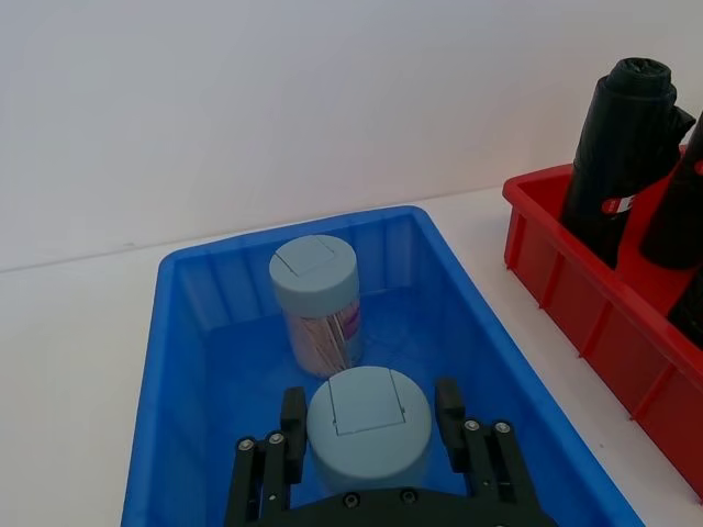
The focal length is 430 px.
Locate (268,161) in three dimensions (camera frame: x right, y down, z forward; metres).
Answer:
(-0.072, -0.081, 0.368)

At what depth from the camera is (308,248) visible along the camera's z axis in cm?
23.6

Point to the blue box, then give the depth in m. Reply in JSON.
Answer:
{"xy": [186, 361], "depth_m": 0.229}

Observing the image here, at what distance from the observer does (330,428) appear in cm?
16.0

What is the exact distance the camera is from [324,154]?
14.79 inches

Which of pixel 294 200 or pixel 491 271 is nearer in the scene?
pixel 491 271

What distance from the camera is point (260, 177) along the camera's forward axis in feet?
1.228

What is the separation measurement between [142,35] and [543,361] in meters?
0.343

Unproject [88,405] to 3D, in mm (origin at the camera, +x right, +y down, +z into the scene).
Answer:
(-166, 93, 269)

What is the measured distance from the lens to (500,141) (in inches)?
16.17

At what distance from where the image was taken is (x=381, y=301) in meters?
0.319

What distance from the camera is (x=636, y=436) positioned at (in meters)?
0.237

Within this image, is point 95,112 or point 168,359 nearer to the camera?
point 168,359

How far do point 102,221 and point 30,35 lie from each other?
142 millimetres

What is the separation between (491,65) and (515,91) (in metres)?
0.037

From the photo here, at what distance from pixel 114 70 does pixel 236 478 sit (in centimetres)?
28.6

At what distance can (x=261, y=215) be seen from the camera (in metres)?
0.397
